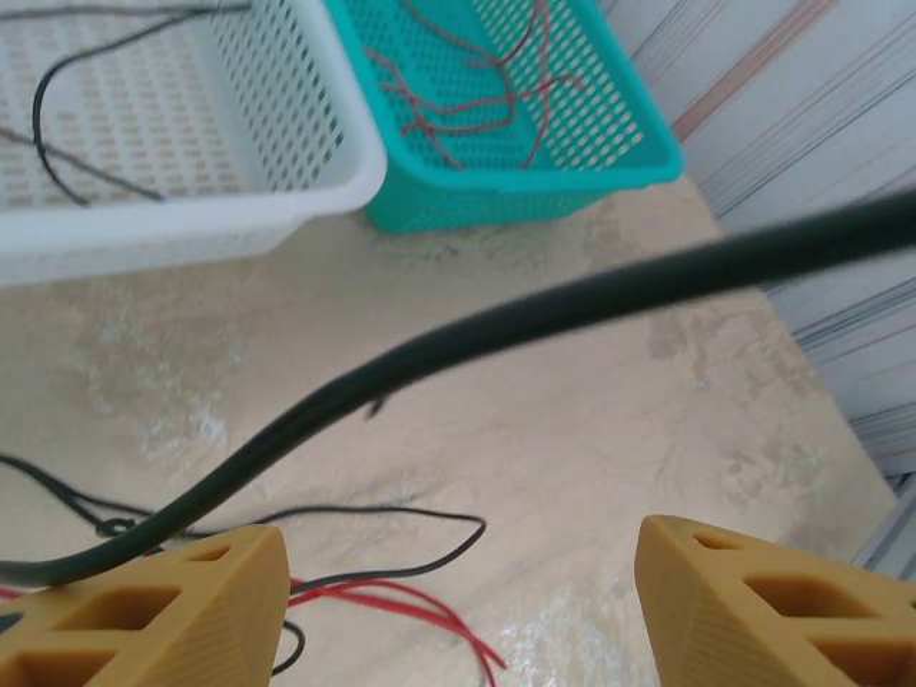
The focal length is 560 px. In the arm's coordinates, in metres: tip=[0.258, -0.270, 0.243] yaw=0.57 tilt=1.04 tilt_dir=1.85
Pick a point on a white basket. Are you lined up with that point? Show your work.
White basket: pixel (236, 115)
Going straight down, the gripper lands at: (246, 613)
Error right in the picture ~ -0.067 m
Error up in the picture ~ 0.302 m
Picture right, in the arm's axes = (cos(yaw), sin(yaw)) = (cos(0.57), sin(0.57)) = (0.842, 0.540)
Picture up, in the arm's axes = (-sin(yaw), cos(yaw)) = (-0.540, 0.842)
Move = error right * picture right + error up * picture up = -0.067 * (0.842, 0.540) + 0.302 * (-0.540, 0.842) = (-0.219, 0.218) m
New position = tip + move = (0.258, -0.270) + (-0.219, 0.218) = (0.039, -0.052) m
Length of the move = sqrt((-0.219)**2 + 0.218**2) = 0.309 m
Lined up (within 0.02 m)? 0.309 >= 0.02, so no
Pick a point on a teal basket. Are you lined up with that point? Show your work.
Teal basket: pixel (608, 143)
Going straight down, the gripper lands at: (246, 613)
Error right in the picture ~ 0.217 m
Error up in the picture ~ 0.362 m
Picture right, in the arm's axes = (cos(yaw), sin(yaw)) = (cos(0.57), sin(0.57)) = (0.842, 0.540)
Picture up, in the arm's axes = (-sin(yaw), cos(yaw)) = (-0.540, 0.842)
Move = error right * picture right + error up * picture up = 0.217 * (0.842, 0.540) + 0.362 * (-0.540, 0.842) = (-0.013, 0.422) m
New position = tip + move = (0.258, -0.270) + (-0.013, 0.422) = (0.245, 0.152) m
Length of the move = sqrt((-0.013)**2 + 0.422**2) = 0.422 m
Lined up (within 0.02 m)? 0.422 >= 0.02, so no
